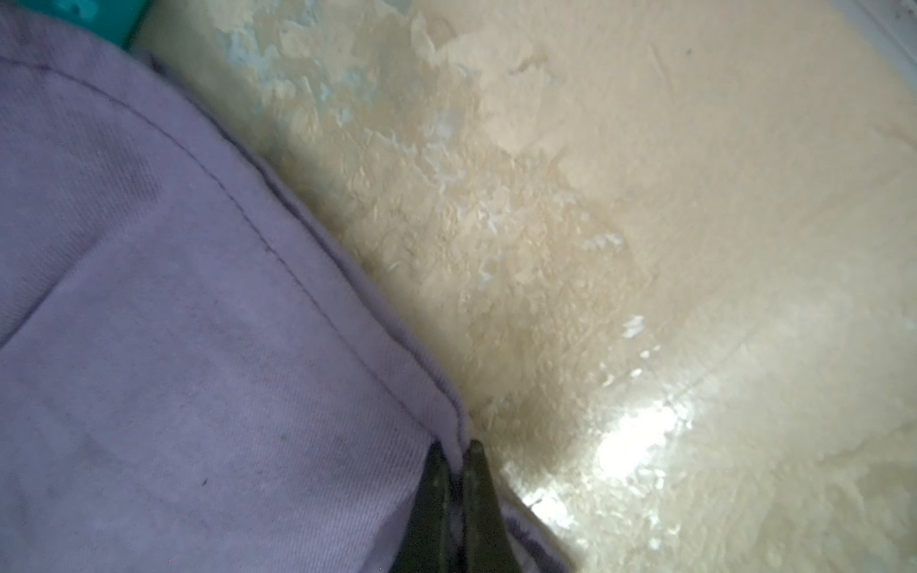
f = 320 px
To center on the cloth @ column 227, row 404, the arm must translate left.
With respect to the gripper tips, the lateral displacement of the teal plastic basket @ column 106, row 25 is 111 millimetres to the left.
For pointing at the teal plastic basket @ column 106, row 25, the required shift in the wrist image is up.
Projected onto the approach axis, the distance from the fingertips to the teal plastic basket @ column 106, row 25 comes to 62 millimetres.
In the end effector frame, the vertical misalignment between the approach axis and the cloth is 9 millimetres up.
